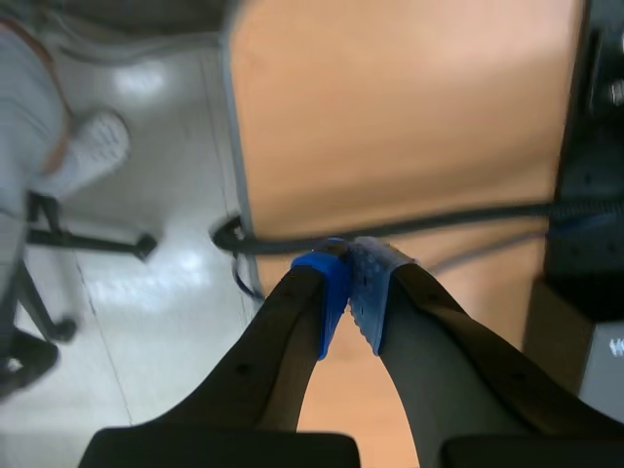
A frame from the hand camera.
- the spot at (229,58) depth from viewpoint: 25.2 cm
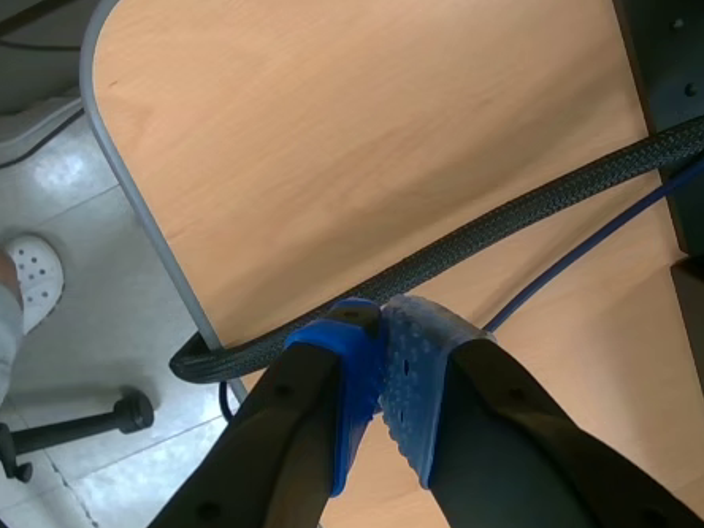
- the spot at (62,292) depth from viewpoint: 93.9 cm
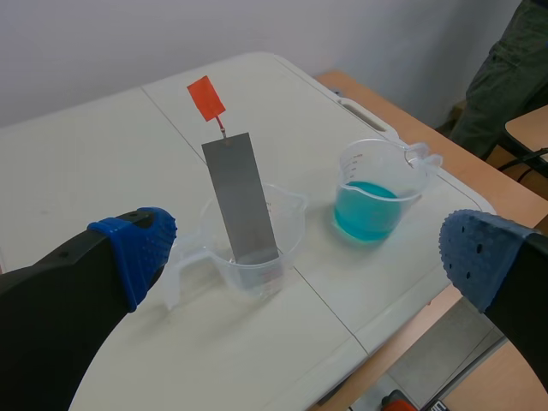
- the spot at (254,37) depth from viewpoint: 78.0 cm
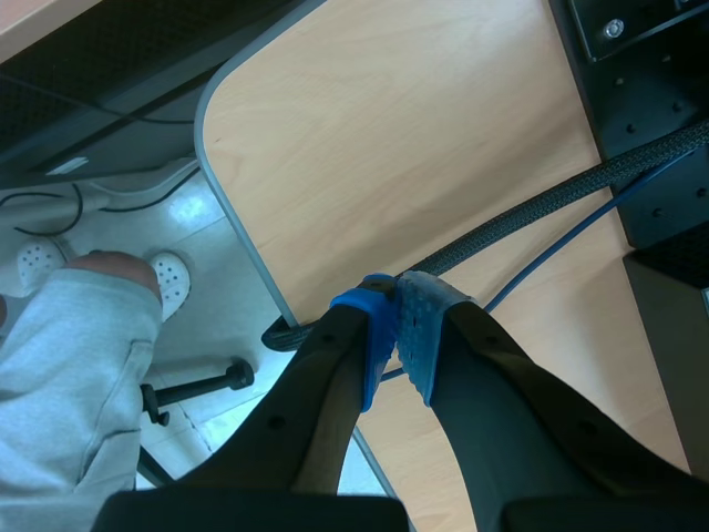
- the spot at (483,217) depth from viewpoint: 29.5 cm
